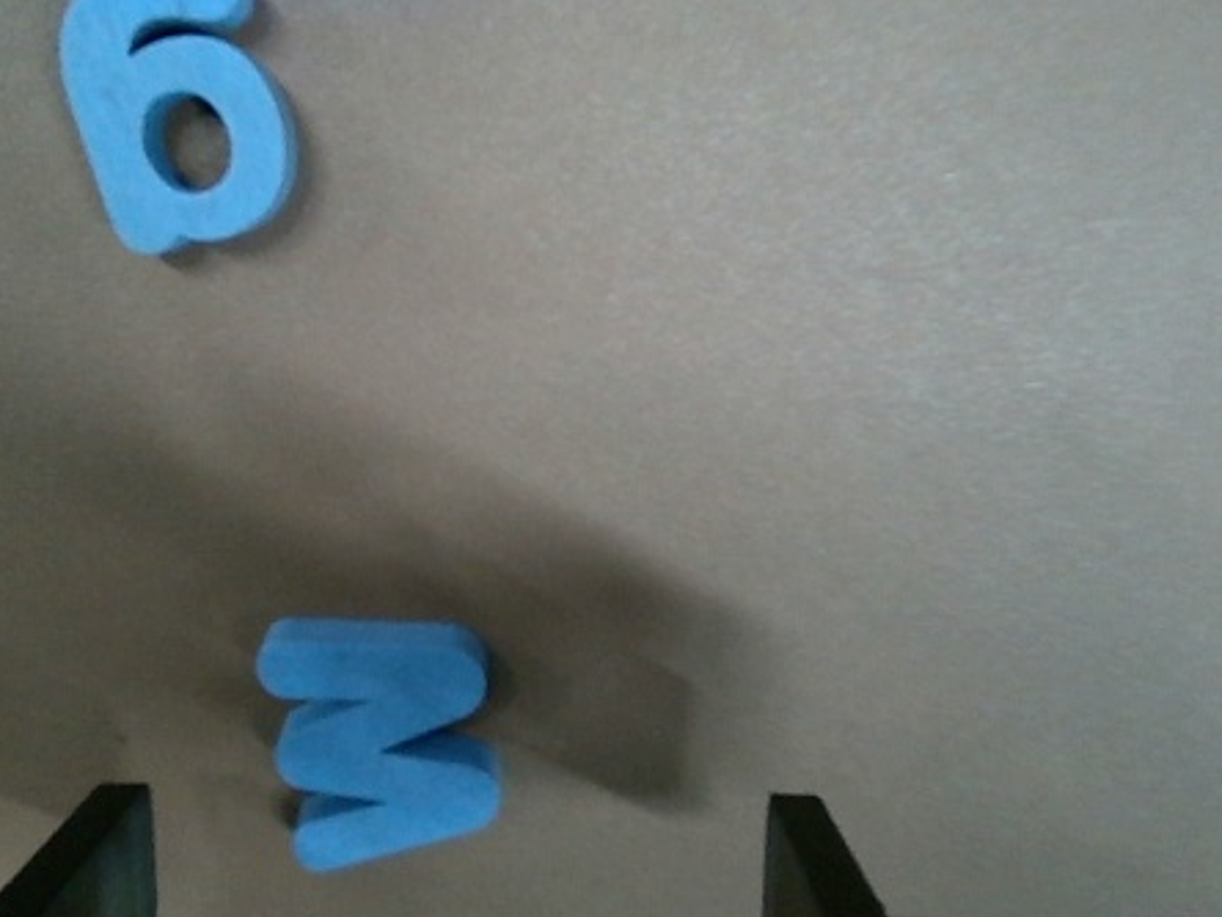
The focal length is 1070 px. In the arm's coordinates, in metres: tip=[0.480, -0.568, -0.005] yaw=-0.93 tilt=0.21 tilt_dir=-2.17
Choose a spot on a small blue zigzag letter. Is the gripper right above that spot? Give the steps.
Small blue zigzag letter: at (378, 742)
Where the gripper would land: (461, 841)
Error right in the picture ~ -0.010 m
Error up in the picture ~ 0.023 m
Picture right, in the arm's axes = (cos(yaw), sin(yaw)) = (cos(-0.93), sin(-0.93)) = (0.598, -0.802)
Picture up, in the arm's axes = (-sin(yaw), cos(yaw)) = (0.802, 0.598)
Move = error right * picture right + error up * picture up = -0.010 * (0.598, -0.802) + 0.023 * (0.802, 0.598) = (0.012, 0.022) m
New position = tip + move = (0.480, -0.568) + (0.012, 0.022) = (0.492, -0.546) m
Length of the move = sqrt(0.012**2 + 0.022**2) = 0.025 m
Lined up (within 0.02 m)? 0.025 >= 0.02, so no
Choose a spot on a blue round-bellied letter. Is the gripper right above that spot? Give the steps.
Blue round-bellied letter: at (177, 103)
Where the gripper would land: (461, 841)
Error right in the picture ~ -0.031 m
Error up in the picture ~ 0.109 m
Picture right, in the arm's axes = (cos(yaw), sin(yaw)) = (cos(-0.93), sin(-0.93)) = (0.598, -0.802)
Picture up, in the arm's axes = (-sin(yaw), cos(yaw)) = (0.802, 0.598)
Move = error right * picture right + error up * picture up = -0.031 * (0.598, -0.802) + 0.109 * (0.802, 0.598) = (0.069, 0.090) m
New position = tip + move = (0.480, -0.568) + (0.069, 0.090) = (0.549, -0.478) m
Length of the move = sqrt(0.069**2 + 0.090**2) = 0.113 m
Lined up (within 0.02 m)? 0.113 >= 0.02, so no
